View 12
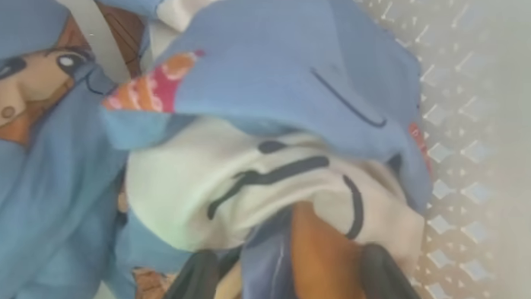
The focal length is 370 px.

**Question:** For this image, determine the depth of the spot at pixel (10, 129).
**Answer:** The spot at pixel (10, 129) sits about 5.2 inches away.

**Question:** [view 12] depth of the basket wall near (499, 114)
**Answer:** It's roughly 3.6 inches from the lens.

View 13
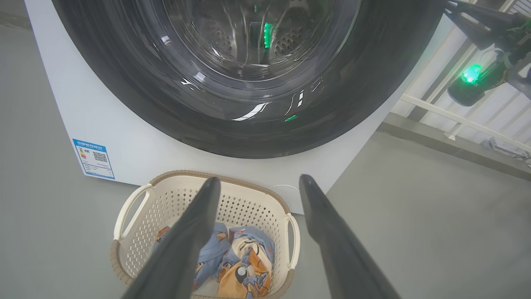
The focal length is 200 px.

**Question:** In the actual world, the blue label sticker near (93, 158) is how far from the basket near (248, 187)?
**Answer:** It comes to 13.6 inches.

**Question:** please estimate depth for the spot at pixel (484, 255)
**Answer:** The depth is 29.1 inches.

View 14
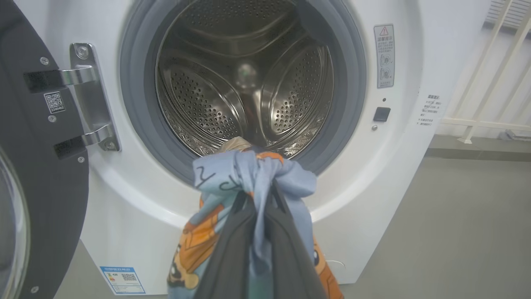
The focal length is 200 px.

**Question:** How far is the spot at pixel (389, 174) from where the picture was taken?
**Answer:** I'd say 13.6 inches.

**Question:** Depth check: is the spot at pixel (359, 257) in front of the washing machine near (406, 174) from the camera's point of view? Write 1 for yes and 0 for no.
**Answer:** 0

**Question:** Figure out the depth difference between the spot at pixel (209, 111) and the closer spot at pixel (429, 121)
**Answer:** It's 12.8 inches farther away.

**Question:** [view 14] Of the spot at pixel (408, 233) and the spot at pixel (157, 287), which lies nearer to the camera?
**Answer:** Going with the spot at pixel (157, 287).

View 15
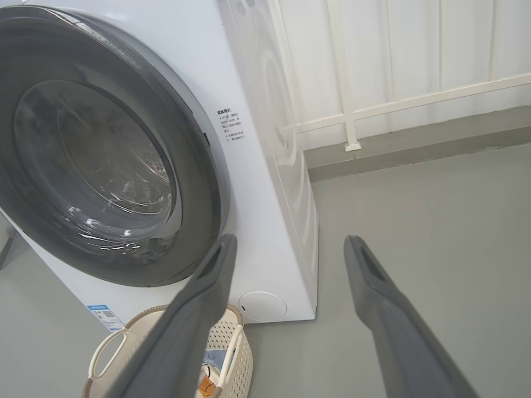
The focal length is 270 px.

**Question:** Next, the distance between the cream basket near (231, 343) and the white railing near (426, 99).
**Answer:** About 47.9 inches.

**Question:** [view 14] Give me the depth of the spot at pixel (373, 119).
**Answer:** About 12.3 inches.

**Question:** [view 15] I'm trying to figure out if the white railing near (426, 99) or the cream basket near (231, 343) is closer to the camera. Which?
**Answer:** The cream basket is nearer the lens.

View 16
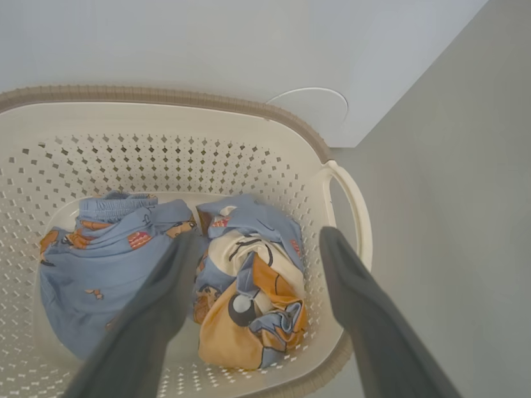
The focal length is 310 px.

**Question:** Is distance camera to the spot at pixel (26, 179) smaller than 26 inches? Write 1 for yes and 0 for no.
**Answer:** 1

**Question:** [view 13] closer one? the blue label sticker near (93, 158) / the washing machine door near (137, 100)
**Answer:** the washing machine door

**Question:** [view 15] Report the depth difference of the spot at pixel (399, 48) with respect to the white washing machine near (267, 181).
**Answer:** By about 25.9 inches.

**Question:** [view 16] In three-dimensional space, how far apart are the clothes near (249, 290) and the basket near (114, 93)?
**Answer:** roughly 7.7 inches

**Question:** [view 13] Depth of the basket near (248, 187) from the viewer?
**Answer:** Roughly 18.1 inches from the viewpoint.

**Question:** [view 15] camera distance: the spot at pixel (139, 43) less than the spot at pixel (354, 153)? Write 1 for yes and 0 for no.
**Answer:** 1

